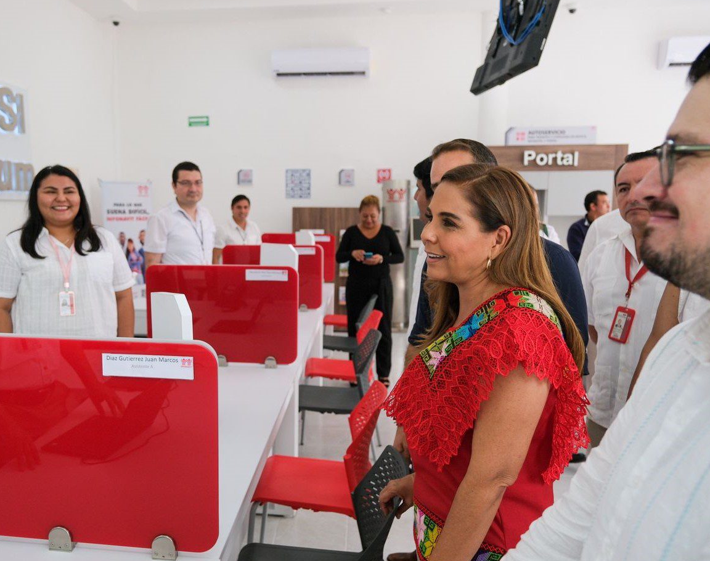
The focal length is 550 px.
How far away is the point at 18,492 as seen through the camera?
1.15m

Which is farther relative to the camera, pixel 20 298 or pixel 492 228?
pixel 20 298

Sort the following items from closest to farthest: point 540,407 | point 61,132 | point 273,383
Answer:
point 540,407 → point 273,383 → point 61,132

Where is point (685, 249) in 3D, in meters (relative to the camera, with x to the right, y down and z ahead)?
(0.34, -0.03, 0.56)

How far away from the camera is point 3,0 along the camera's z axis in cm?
482

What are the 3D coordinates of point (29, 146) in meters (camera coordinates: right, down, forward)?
(-2.98, -1.22, 5.10)

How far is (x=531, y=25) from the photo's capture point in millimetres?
3046

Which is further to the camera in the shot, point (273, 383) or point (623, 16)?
point (623, 16)

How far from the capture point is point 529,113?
22.1 feet

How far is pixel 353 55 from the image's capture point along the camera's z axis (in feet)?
21.9

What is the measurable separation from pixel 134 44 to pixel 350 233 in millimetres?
4295

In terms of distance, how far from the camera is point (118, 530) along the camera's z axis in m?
1.14

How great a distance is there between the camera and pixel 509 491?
1.08 meters

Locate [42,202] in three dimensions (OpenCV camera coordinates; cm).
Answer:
(-139, -35, 247)

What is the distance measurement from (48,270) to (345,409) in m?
1.52

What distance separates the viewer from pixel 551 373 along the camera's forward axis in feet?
3.33

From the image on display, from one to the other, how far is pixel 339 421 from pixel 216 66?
5096 mm

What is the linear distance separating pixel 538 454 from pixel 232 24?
7.04 meters

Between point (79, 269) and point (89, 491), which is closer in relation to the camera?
point (89, 491)

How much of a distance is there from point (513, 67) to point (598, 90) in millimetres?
4165

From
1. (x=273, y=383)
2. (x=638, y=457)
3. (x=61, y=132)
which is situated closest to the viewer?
(x=638, y=457)

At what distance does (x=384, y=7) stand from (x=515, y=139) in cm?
213

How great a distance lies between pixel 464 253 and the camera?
117 cm
